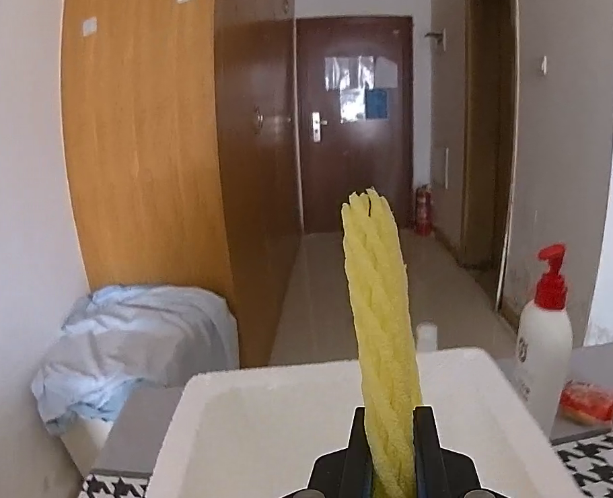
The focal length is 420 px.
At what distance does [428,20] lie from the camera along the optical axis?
10.544 ft

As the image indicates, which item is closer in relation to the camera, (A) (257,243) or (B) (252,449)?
(B) (252,449)

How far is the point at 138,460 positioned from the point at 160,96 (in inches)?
44.16

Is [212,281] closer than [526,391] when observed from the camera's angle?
No

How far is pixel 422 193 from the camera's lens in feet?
11.506

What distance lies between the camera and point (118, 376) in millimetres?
946

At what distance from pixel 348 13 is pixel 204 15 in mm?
2624

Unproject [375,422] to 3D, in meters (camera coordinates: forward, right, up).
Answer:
(0.089, 0.015, -0.040)

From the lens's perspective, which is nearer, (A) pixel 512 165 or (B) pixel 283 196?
(A) pixel 512 165

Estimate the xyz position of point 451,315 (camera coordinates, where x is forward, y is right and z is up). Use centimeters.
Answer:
(211.5, 77.7, -35.5)

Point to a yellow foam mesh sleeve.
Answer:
[383, 356]

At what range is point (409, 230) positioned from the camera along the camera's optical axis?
371.5 cm

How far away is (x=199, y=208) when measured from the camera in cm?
130.1

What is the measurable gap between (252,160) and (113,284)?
2.526ft

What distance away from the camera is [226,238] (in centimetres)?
133.0

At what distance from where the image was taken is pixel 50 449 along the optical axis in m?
0.977

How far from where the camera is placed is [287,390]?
0.216m

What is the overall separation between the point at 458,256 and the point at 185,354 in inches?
88.74
